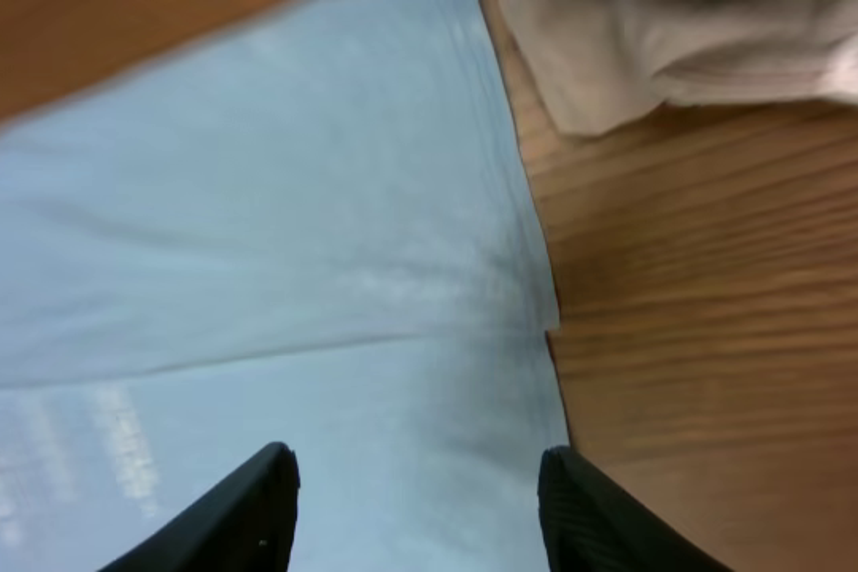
Measured against the claw, the cloth at (588,34) lies right.
In the gripper's forward direction, the gap from the tips to the cloth at (588,34) measures 112 mm.
To bring the jaws onto the cloth at (588,34) vertically in the wrist view, the gripper should travel 76 mm up.
